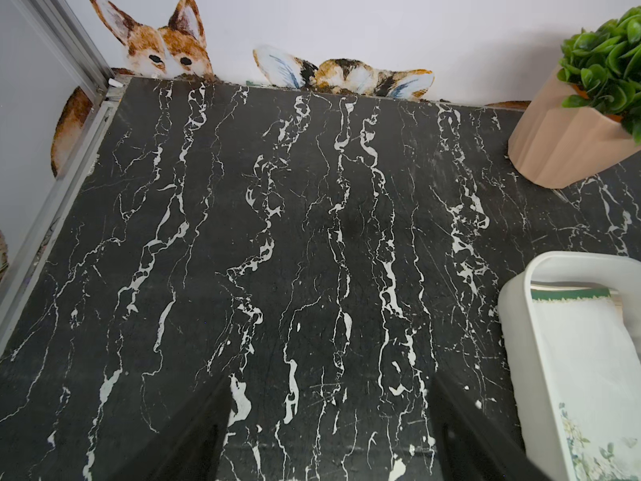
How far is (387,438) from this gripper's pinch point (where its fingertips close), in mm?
212

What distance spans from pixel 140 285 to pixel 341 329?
0.226m

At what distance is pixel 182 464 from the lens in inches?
2.54

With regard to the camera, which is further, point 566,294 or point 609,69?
point 566,294

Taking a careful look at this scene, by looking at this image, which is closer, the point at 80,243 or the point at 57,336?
the point at 57,336

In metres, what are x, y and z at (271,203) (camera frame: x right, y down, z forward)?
(-0.063, -0.046, 0.350)

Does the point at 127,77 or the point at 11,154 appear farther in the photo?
the point at 127,77

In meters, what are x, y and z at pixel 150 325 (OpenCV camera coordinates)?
(-0.177, 0.083, 0.290)

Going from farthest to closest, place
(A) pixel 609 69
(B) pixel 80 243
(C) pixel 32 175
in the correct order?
(C) pixel 32 175, (B) pixel 80 243, (A) pixel 609 69

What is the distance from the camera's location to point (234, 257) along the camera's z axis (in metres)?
0.321

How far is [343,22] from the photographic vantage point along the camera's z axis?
358 mm

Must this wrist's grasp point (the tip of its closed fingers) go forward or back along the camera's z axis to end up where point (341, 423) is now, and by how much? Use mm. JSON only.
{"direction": "forward", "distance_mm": 163}

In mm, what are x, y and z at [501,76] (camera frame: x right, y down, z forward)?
(289, -245, 411)

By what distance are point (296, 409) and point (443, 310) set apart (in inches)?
7.31

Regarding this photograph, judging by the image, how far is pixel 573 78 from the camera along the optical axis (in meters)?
0.265

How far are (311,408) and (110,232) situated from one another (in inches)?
11.67

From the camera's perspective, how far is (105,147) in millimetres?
375

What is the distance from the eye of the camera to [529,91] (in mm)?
430

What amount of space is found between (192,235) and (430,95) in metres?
0.425

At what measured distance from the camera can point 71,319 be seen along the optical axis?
0.290 meters

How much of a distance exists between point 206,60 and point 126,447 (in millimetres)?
460

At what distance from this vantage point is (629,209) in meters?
0.365

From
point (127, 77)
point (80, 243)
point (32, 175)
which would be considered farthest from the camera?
point (127, 77)

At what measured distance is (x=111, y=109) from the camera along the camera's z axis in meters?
0.406

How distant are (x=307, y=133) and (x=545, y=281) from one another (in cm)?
35.1

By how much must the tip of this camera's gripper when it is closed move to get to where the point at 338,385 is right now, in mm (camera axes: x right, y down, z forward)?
(15, 87, 176)

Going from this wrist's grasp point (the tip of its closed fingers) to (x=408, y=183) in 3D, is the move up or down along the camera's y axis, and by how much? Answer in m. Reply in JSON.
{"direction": "up", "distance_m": 0.123}
